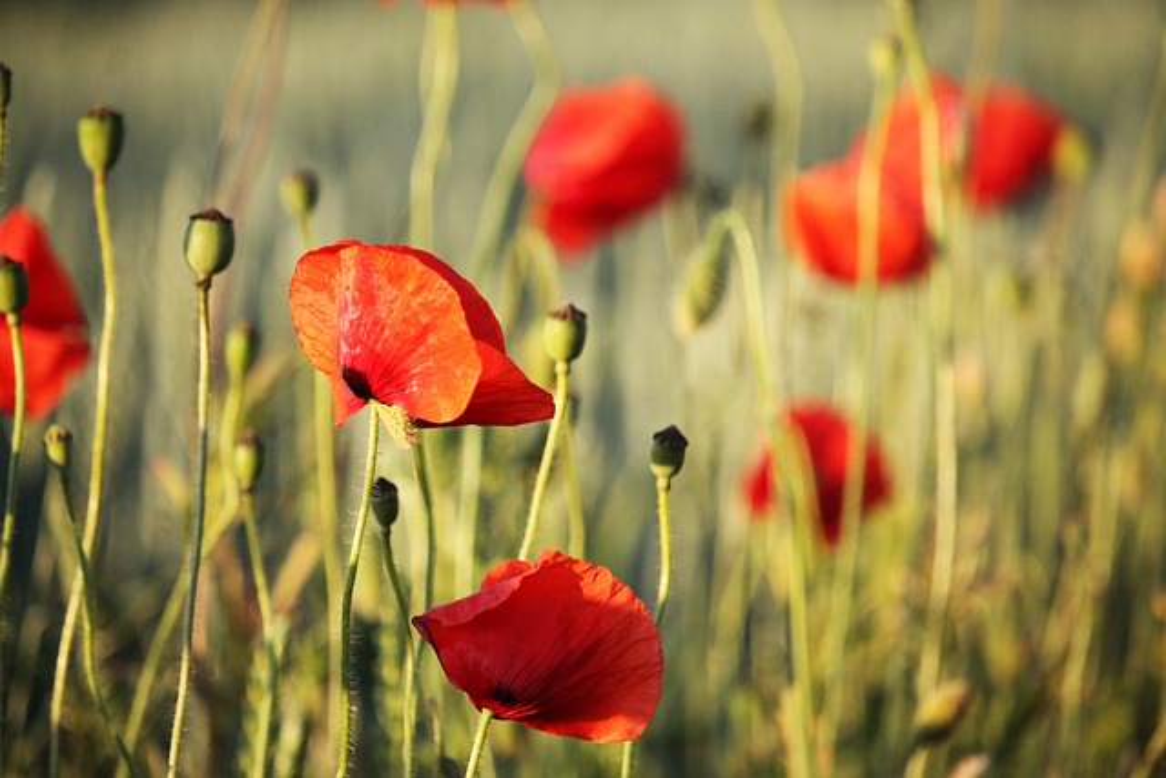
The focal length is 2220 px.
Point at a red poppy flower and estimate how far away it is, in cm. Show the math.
Location: (407, 337)
Edge pixels: (294, 272), (549, 418)
Apparent size = sqrt((549 - 294)**2 + (418 - 272)**2) = 294 px
Real size ~ 6.4 cm
Distance from the camera = focal length * real size / apparent size = 2220 * 6.4 / 294 = 48.3 cm
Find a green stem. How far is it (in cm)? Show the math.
Location: (547, 456)
Edge pixels: (523, 558), (567, 363)
Apparent size = sqrt((567 - 523)**2 + (558 - 363)**2) = 200 px
Real size ~ 4.6 cm
Distance from the camera = focal length * real size / apparent size = 2220 * 4.6 / 200 = 51.1 cm
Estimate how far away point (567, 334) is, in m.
0.51
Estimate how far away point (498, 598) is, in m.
0.47
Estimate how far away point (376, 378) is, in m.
0.49
